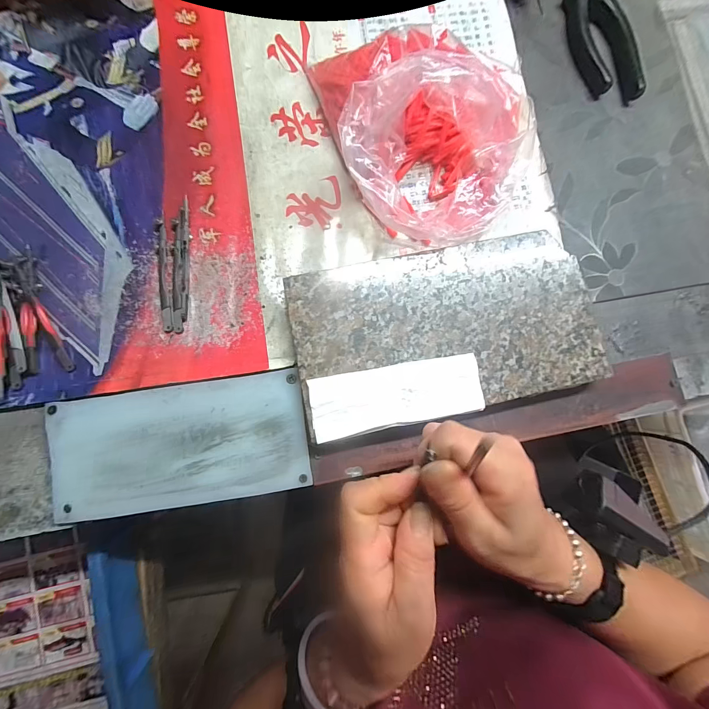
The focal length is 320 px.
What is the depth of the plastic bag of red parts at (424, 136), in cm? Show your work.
Opposite edges: (388, 30), (481, 234)
Real size ≈ 18.7 cm
Size in the image = √((481 - 388)² + (234 - 30)²) = 224 px
Distance = focal length · real size / size in the image = 320 · 18.7 / 224 = 26.7 cm
